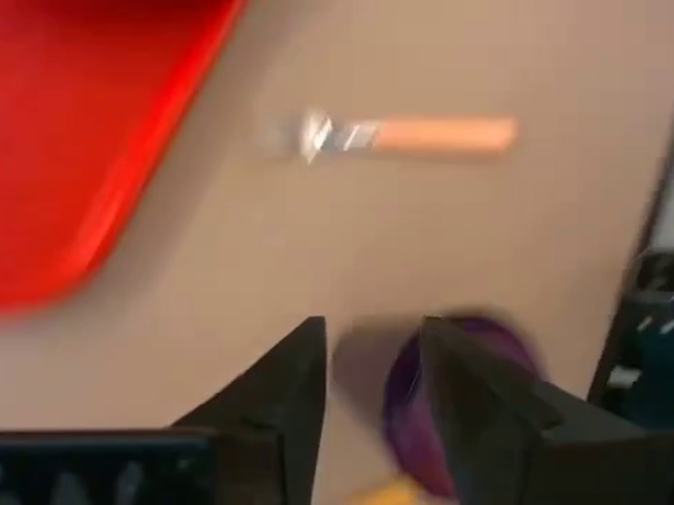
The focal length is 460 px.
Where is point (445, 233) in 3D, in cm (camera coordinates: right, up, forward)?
(8.2, 1.4, 34.6)

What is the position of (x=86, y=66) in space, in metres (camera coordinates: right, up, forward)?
(-0.148, 0.110, 0.266)

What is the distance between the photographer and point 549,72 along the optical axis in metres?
0.381

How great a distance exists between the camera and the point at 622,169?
406 mm

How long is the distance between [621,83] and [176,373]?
0.440 metres

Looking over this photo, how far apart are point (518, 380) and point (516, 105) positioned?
0.348 metres

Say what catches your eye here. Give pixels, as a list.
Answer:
- cup (412, 432)

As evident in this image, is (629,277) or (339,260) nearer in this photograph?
(339,260)

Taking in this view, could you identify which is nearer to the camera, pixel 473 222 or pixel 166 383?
pixel 166 383

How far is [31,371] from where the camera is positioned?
0.256m

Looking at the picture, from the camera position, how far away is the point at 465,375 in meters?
0.078

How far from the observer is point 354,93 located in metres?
0.324

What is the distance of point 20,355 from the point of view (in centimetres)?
25.5

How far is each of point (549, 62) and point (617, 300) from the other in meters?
0.215

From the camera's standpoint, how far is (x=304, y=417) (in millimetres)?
71

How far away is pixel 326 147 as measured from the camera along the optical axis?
0.317m

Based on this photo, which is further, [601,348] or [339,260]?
[601,348]

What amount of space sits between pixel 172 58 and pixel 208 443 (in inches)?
11.67
